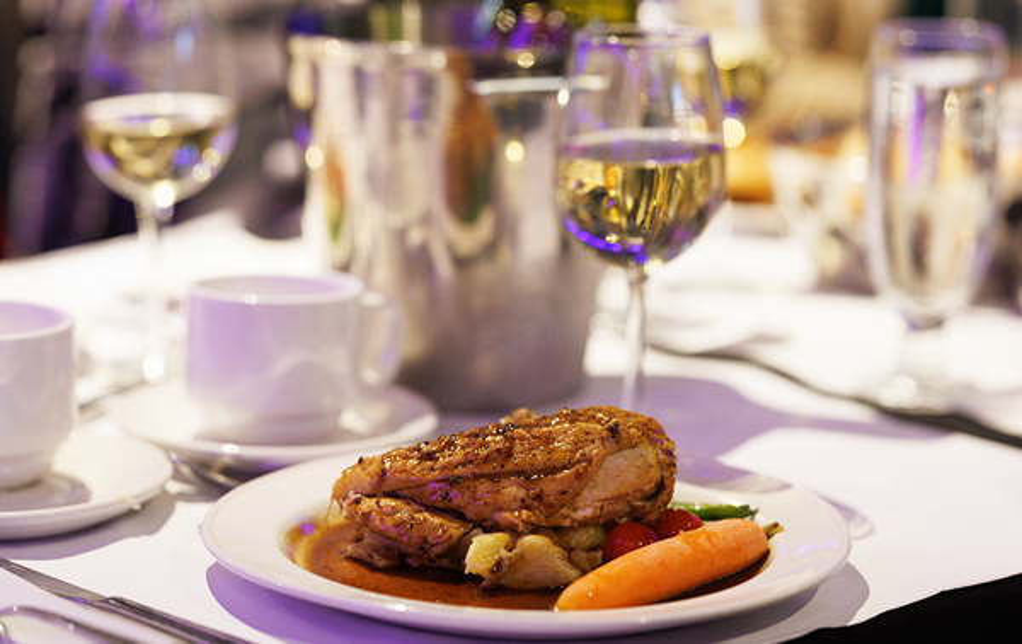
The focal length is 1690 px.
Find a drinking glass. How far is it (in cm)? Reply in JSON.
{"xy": [930, 186], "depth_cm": 92.3}
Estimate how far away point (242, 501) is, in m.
0.687
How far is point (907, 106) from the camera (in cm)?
91.5
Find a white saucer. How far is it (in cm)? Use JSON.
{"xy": [348, 437], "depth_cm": 82.3}
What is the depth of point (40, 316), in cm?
75.1
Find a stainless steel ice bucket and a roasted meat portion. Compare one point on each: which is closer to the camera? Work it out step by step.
Stainless steel ice bucket: at (455, 220), depth ≈ 87.0 cm
Roasted meat portion: at (508, 483), depth ≈ 65.4 cm
Compare the depths: 65.4 < 87.0
Closer to the camera: roasted meat portion
